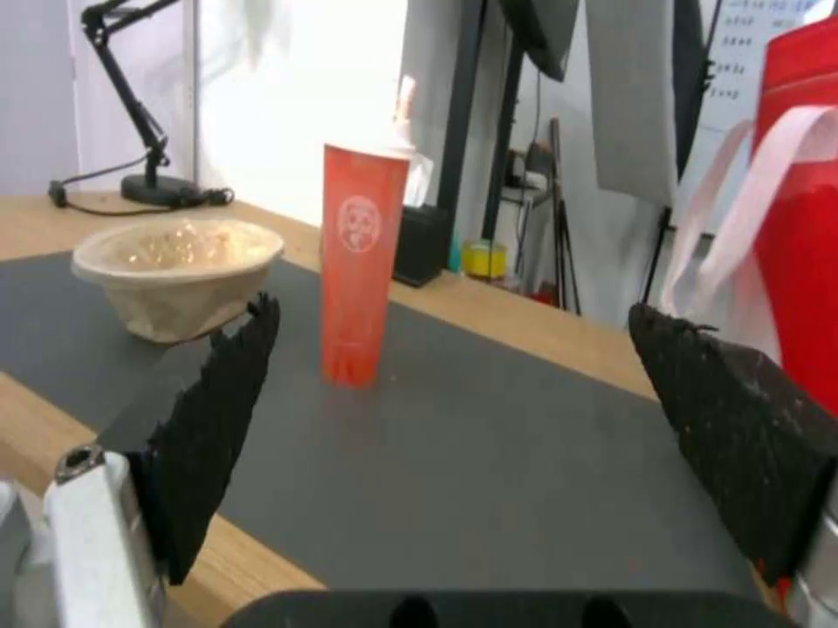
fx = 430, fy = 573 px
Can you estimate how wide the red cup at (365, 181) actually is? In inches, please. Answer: around 2.6 in
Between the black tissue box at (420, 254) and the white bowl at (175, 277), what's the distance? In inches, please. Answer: around 16.1 in
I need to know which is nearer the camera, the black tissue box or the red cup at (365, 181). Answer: the red cup
